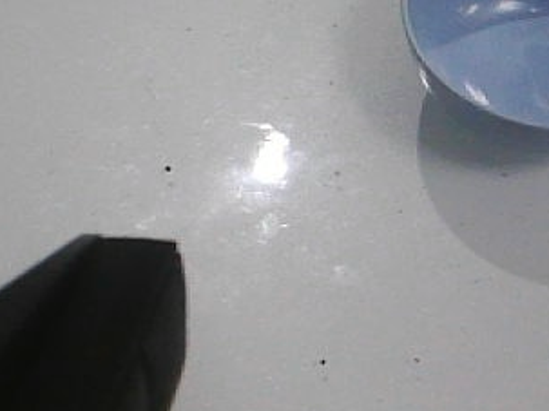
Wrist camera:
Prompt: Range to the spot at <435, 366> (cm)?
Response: 36.2 centimeters

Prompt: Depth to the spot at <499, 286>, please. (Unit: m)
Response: 0.376 meters

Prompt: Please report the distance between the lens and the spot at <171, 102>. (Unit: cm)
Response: 43.6 centimeters

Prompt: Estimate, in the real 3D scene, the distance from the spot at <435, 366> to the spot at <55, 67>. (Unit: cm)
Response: 23.5 centimeters

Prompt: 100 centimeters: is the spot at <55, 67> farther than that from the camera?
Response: no

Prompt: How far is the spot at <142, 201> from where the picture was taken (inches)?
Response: 16.1 inches

